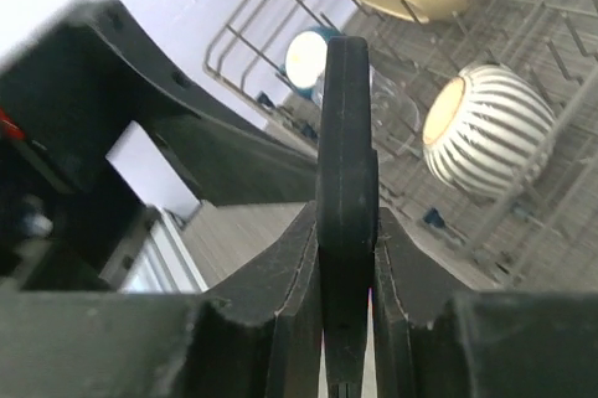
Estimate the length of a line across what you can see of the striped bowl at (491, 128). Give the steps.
Actual size ~ 9.4 cm
Opposite edges: (449, 184), (528, 84)
Size in pixels = sqrt((528 - 449)**2 + (184 - 84)**2) = 127 px
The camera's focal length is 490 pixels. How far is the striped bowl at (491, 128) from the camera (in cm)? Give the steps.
Depth = focal length * actual size / size in pixels = 490 * 9.4 / 127 = 36.3 cm
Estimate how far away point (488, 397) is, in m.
0.030
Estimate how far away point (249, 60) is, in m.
0.691
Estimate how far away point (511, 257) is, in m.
0.427
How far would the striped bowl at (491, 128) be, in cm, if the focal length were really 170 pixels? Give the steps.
Depth = focal length * actual size / size in pixels = 170 * 9.4 / 127 = 12.6 cm
